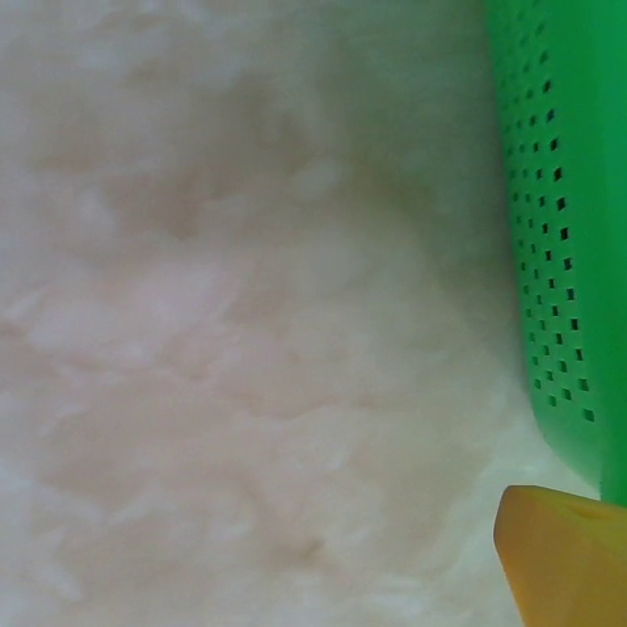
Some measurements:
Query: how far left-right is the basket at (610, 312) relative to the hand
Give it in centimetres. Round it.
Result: 8 cm right
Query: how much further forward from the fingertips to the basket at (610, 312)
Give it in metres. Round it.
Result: 0.03 m
